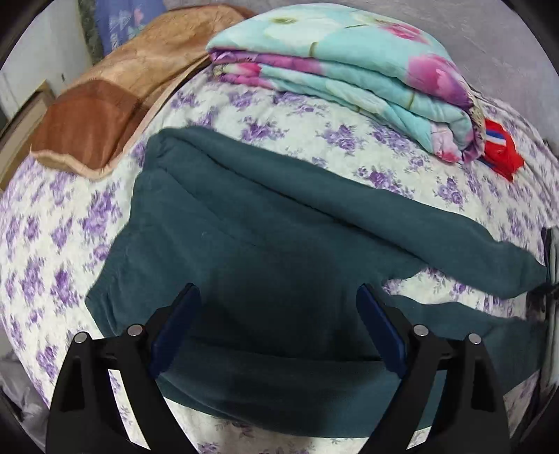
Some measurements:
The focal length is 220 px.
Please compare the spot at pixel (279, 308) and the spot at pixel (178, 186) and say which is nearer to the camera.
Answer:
The spot at pixel (279, 308).
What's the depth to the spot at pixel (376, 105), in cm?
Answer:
23.0 centimeters.
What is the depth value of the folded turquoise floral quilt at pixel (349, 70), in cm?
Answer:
21.1 centimeters.
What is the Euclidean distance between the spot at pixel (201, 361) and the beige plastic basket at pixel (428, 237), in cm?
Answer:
No beige plastic basket in this image.
